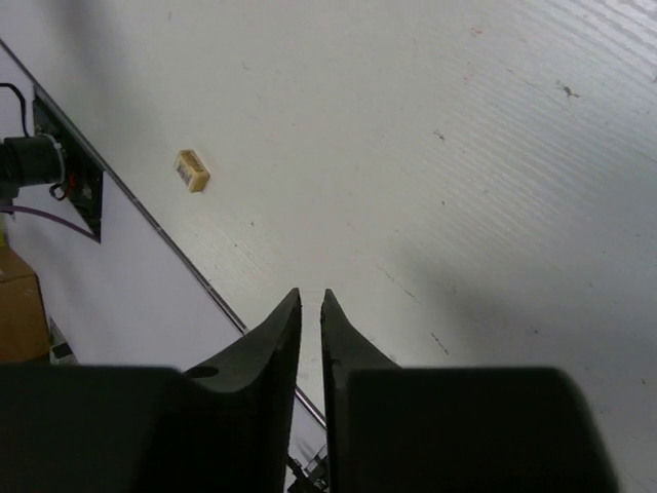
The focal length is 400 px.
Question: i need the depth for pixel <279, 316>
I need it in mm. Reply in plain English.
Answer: 116 millimeters, roughly.

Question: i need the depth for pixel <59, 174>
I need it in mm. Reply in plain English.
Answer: 523 millimeters, roughly.

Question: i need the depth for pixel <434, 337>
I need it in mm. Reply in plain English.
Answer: 253 millimeters, roughly.

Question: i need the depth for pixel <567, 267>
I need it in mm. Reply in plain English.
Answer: 194 millimeters, roughly.

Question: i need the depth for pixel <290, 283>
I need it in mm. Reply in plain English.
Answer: 327 millimeters, roughly.

